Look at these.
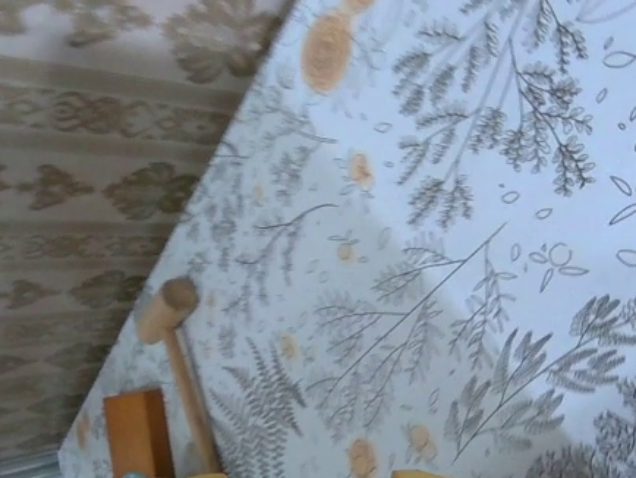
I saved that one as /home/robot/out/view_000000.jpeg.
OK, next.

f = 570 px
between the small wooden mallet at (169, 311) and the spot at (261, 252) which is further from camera the small wooden mallet at (169, 311)
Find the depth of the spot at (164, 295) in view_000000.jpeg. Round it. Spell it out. forty-two centimetres
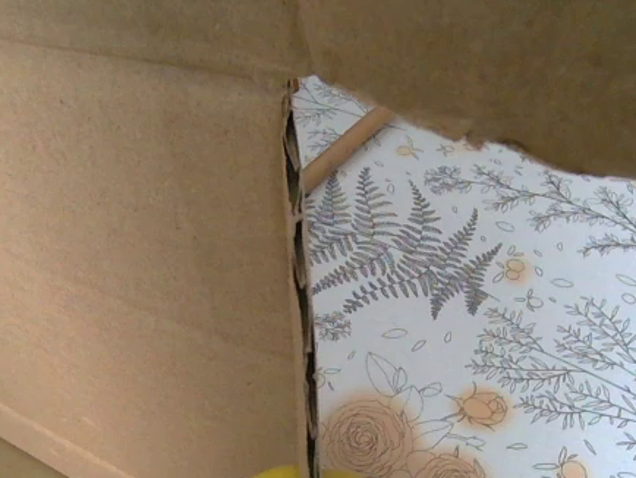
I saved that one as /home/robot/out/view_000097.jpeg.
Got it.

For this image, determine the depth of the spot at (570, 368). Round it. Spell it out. twenty-seven centimetres
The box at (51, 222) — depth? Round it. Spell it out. ten centimetres
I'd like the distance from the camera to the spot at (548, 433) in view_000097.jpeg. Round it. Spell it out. twenty-five centimetres
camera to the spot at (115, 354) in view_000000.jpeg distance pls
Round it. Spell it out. fifty-nine centimetres
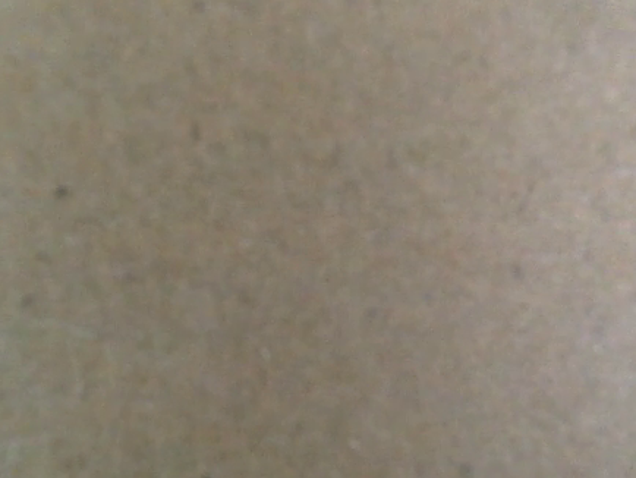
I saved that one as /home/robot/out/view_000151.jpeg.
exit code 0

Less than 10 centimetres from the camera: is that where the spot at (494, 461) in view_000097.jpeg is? no
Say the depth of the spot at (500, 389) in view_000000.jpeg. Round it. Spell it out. twenty-two centimetres
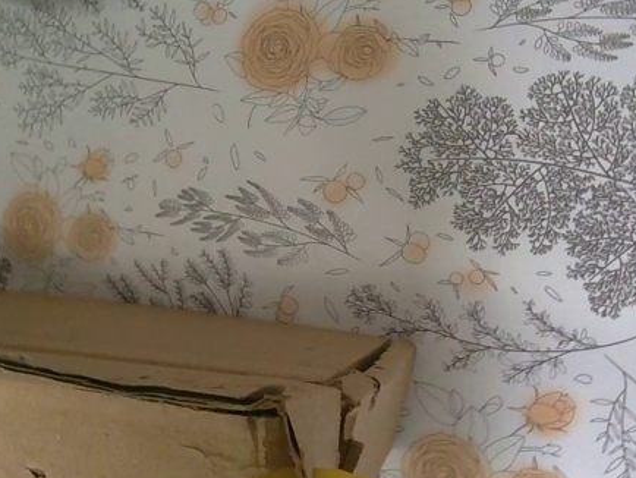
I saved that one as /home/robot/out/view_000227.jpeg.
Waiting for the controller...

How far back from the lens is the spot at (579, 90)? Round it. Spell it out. twenty-five centimetres
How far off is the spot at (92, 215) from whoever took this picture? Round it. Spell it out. thirty-one centimetres
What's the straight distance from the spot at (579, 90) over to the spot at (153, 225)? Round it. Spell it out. twenty-one centimetres
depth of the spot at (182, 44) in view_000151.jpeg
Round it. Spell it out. five centimetres
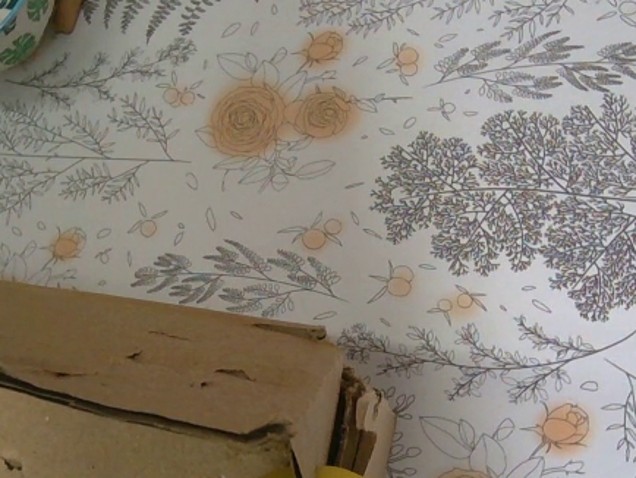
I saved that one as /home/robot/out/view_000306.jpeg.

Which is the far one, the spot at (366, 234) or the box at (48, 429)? the spot at (366, 234)
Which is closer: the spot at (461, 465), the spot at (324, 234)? the spot at (461, 465)
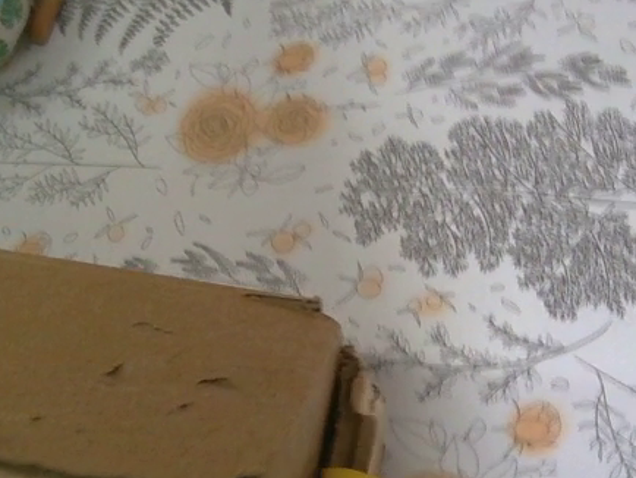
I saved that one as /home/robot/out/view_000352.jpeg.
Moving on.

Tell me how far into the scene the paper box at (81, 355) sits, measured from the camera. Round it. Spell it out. nine centimetres
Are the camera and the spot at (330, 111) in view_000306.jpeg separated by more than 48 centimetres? no
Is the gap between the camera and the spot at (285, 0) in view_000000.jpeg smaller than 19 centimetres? no
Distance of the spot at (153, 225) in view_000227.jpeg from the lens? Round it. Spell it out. thirty centimetres
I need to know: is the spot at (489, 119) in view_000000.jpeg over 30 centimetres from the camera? no
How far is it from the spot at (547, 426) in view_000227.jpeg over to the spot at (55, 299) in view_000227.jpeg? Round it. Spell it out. twenty-five centimetres
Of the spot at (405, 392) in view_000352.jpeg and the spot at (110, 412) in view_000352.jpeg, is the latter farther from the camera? no
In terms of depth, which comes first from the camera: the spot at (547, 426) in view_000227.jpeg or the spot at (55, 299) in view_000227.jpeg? the spot at (547, 426) in view_000227.jpeg
